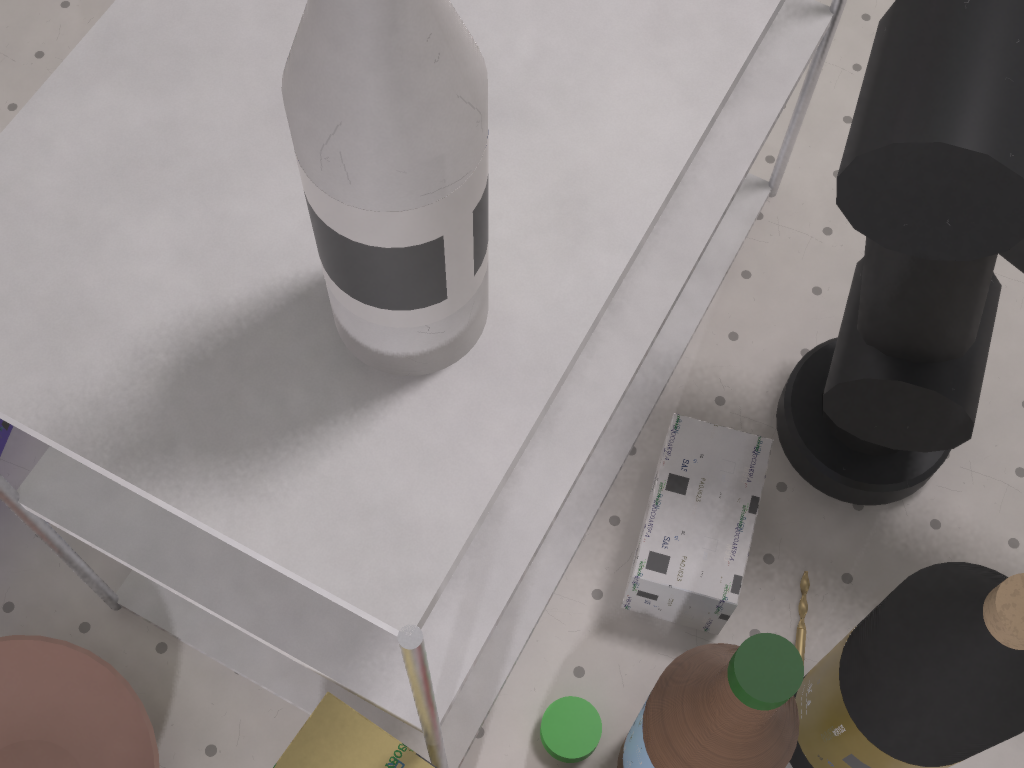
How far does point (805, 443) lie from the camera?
884mm

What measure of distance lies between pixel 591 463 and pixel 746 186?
0.262 m

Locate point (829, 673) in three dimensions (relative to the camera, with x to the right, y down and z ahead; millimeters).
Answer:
(177, 161, 721)

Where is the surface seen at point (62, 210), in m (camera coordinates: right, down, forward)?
(-0.180, -0.069, 0.517)

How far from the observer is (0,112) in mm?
1030

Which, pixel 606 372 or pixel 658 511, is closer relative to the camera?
pixel 606 372

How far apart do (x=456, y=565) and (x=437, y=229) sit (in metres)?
0.132

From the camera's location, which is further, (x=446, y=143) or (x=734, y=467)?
(x=734, y=467)

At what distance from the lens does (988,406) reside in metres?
0.936

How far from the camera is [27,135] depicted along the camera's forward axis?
53.2cm

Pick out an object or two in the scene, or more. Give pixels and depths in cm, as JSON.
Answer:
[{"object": "box", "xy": [698, 524], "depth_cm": 81.5}]

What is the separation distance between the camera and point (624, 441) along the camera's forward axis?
90.8 centimetres

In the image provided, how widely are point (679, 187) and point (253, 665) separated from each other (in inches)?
16.01

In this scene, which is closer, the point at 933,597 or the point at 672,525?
the point at 933,597

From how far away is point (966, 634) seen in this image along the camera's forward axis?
22.86 inches

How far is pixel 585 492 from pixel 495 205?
402 mm

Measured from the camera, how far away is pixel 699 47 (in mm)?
557

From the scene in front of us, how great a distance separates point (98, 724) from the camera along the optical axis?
0.820 metres
